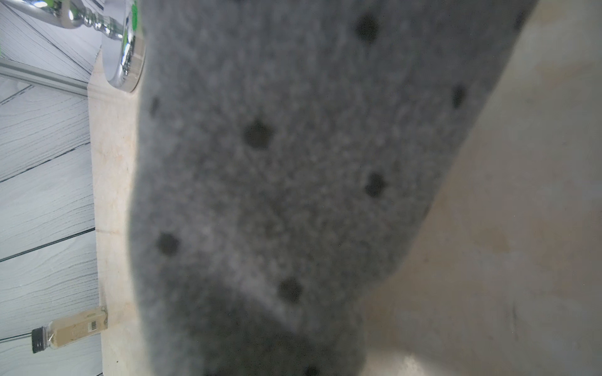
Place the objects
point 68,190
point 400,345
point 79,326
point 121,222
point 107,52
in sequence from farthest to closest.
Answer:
point 68,190, point 79,326, point 121,222, point 107,52, point 400,345

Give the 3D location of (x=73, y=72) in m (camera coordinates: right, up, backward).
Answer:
(-0.531, 0.275, -0.500)

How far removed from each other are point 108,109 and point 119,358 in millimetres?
452

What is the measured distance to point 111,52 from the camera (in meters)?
0.296

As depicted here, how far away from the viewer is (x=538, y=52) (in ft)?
0.220

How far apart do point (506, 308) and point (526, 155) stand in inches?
1.95

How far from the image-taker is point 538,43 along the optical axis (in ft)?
0.220

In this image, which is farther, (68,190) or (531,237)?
(68,190)

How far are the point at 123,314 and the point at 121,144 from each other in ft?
0.932

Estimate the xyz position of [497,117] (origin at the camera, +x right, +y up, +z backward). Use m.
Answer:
(0.070, 0.026, -0.073)

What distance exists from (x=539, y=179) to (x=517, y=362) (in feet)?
0.192

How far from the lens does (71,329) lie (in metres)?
0.421

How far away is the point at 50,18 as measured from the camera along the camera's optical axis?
0.823 feet

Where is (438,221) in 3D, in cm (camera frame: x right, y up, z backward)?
(5.7, -1.0, -8.5)

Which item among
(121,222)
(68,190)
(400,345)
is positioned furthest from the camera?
(68,190)

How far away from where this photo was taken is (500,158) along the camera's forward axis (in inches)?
2.88

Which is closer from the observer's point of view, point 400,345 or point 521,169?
point 521,169

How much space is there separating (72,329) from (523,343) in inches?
26.25

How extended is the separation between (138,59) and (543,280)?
1.334 ft

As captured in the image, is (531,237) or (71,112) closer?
(531,237)

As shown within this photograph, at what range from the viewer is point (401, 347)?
3.73 inches

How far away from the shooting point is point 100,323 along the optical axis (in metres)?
0.453

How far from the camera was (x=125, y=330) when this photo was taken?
37.5 cm
